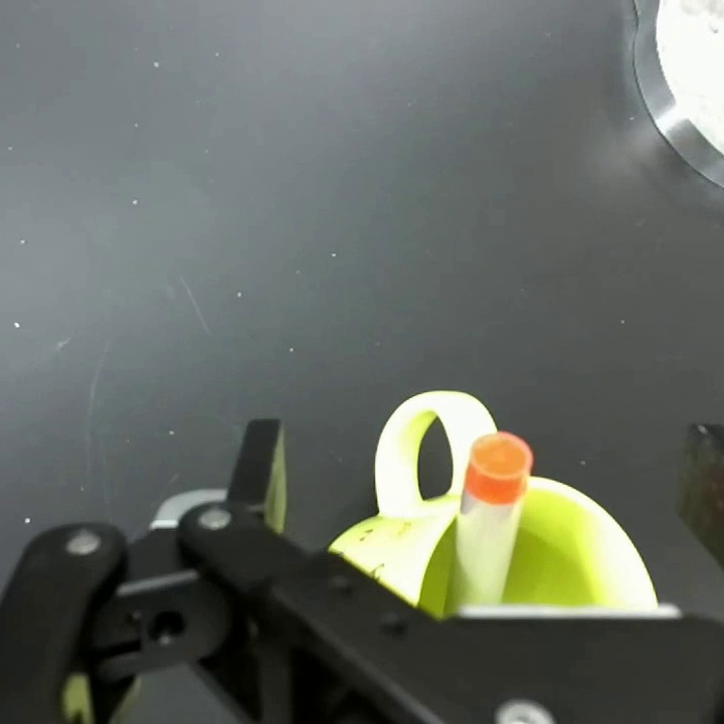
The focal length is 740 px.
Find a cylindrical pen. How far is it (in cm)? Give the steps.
Pixel: (494, 517)
Edges: (458, 518), (518, 528)
Size in the image = √((518 − 458)² + (528 − 518)²) = 61 px
True size ≈ 1.6 cm
Distance = focal length × true size / size in the image = 740 × 1.6 / 61 = 19.4 cm
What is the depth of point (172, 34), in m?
0.34
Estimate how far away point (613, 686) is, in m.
0.08
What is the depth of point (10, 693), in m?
0.08
